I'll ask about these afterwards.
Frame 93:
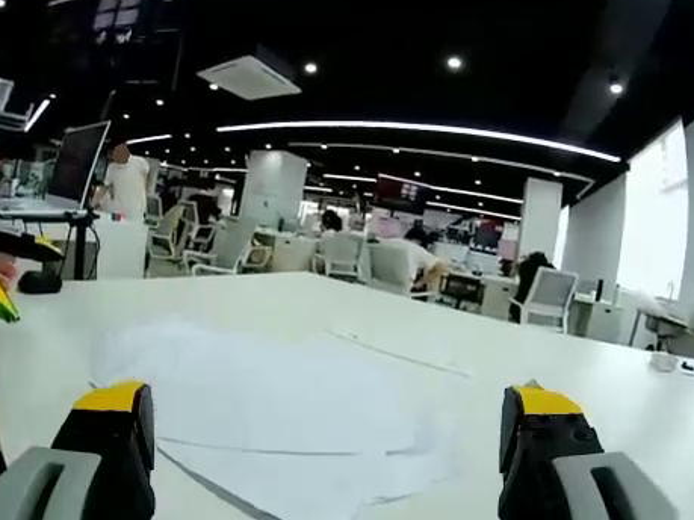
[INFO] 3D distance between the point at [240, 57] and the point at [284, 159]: 109.3 inches.
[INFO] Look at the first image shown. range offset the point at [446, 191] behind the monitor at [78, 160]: 206.0 inches.
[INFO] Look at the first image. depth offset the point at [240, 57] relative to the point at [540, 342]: 73.5 inches.
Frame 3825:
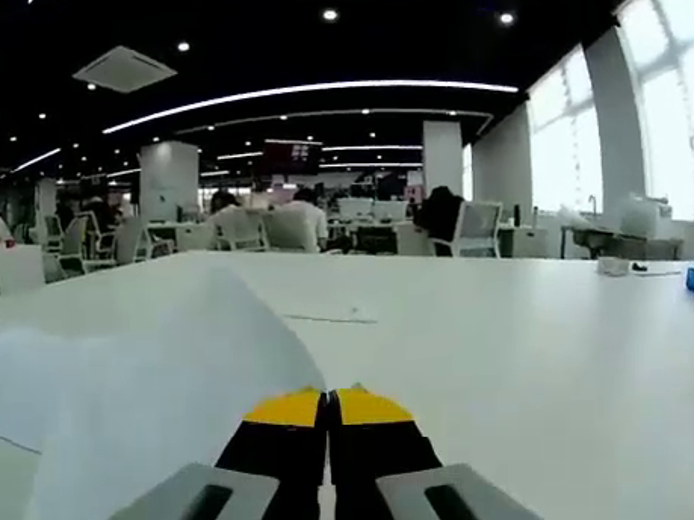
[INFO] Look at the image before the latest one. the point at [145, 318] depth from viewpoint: 18.4 inches.
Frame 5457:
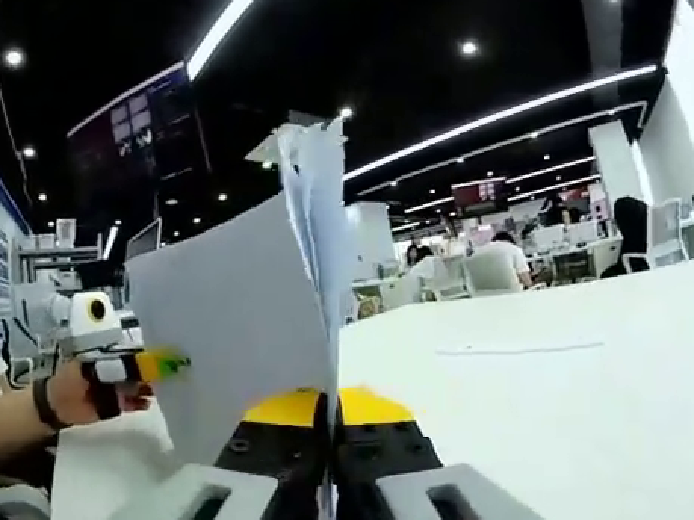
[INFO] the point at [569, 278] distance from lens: 109.9 inches.
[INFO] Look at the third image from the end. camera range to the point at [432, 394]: 16.8 inches.
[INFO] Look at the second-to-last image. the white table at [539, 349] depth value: 12.0 inches.
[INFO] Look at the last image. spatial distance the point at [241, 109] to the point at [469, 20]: 101.4 inches.
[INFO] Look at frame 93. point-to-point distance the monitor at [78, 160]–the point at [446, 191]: 235.3 inches.
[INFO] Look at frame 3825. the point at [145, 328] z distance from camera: 13.8 inches.
